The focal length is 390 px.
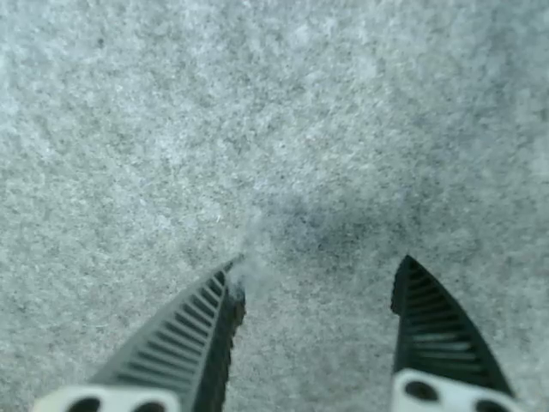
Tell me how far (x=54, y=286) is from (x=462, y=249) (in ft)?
0.545

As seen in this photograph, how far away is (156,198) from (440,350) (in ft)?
0.341

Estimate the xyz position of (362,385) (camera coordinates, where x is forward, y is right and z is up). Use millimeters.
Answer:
(190, 44, -87)

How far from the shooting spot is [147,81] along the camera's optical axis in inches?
4.80

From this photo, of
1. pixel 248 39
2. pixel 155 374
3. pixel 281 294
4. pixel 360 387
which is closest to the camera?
pixel 155 374

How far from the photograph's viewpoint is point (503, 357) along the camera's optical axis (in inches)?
7.01

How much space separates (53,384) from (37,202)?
0.352 ft

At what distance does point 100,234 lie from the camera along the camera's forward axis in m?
0.151

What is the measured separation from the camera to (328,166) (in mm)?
134

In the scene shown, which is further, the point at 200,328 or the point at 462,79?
the point at 462,79

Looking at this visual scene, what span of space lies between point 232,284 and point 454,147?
85 mm

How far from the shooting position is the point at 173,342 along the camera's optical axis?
0.088 meters

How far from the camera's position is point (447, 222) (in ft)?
0.468

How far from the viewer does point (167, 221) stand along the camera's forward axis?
14.7 centimetres

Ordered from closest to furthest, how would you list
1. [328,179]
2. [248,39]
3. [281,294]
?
[248,39] → [328,179] → [281,294]

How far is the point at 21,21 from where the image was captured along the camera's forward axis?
114 mm

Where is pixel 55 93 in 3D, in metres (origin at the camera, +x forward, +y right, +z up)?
(0.124, -0.070, 0.036)

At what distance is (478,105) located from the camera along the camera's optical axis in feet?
0.399

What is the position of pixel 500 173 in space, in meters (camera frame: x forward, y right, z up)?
(0.134, 0.078, 0.012)

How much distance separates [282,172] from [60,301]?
0.113 metres

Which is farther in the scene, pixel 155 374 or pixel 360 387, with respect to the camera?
pixel 360 387

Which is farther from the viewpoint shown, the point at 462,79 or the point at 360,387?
the point at 360,387
